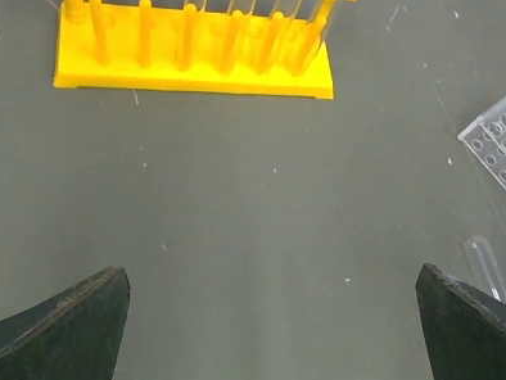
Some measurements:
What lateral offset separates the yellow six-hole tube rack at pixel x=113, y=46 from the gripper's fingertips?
12.9 cm left
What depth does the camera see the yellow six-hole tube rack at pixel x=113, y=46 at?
Roughly 40.6 cm
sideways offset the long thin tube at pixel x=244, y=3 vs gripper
2.2 cm left
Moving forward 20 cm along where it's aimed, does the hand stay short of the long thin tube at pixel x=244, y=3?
Yes
